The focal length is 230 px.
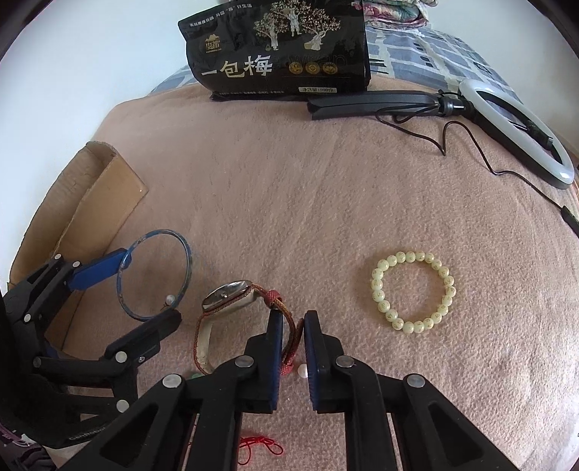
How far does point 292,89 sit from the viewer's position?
0.25 metres

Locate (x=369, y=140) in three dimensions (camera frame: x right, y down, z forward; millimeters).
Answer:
(79, -96, 212)

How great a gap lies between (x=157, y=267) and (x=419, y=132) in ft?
0.96

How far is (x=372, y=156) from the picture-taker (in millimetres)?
200

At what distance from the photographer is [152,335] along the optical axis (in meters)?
0.11

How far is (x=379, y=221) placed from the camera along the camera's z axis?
0.17m

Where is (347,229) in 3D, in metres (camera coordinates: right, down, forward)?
(0.042, -0.005, 0.168)

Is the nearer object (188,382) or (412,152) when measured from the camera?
(188,382)

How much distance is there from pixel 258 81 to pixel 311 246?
0.23m

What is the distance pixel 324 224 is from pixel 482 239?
0.14 meters

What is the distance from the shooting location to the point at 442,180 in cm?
17.8

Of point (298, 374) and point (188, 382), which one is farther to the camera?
point (298, 374)

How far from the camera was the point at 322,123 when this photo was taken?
0.765 ft

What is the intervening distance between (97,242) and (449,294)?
1.040 ft

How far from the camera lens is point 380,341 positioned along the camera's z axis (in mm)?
126

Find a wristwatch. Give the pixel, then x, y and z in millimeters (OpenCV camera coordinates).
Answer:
[230,297], at (-31, 32, 117)

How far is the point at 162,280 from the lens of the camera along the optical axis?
170 mm
